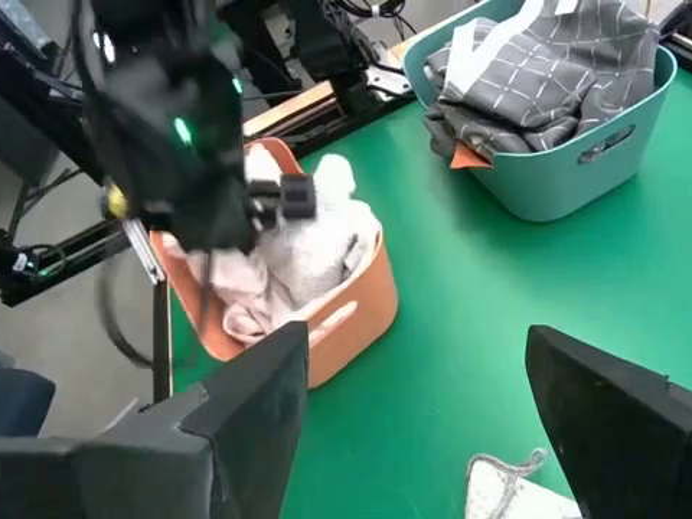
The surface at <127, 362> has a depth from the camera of 187.0 centimeters.
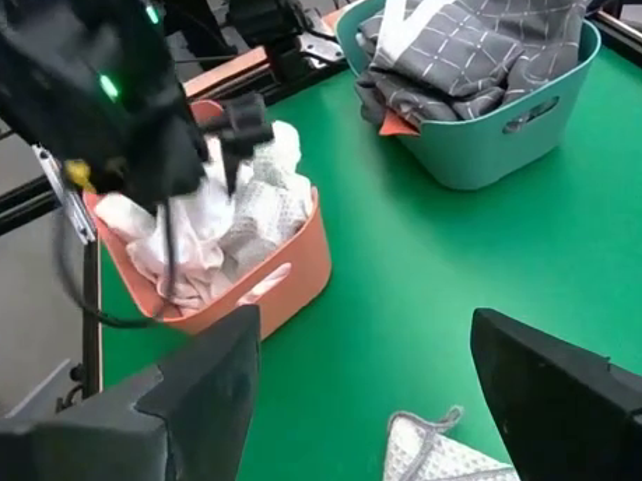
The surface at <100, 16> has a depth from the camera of 26.7 centimeters.
